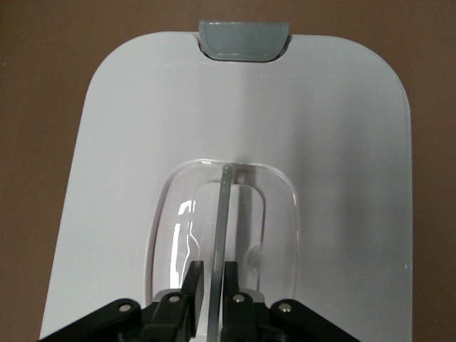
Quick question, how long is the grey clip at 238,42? 7.5 centimeters
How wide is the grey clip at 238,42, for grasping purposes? 3.2 centimeters
